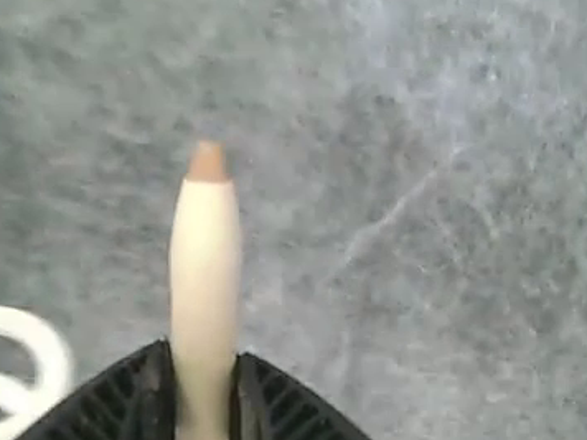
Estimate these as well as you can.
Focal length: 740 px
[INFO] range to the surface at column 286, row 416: 11.4 centimetres.
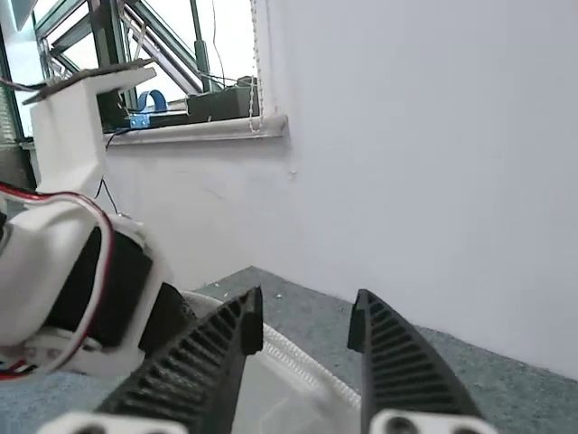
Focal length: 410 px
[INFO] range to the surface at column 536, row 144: 36.7 centimetres.
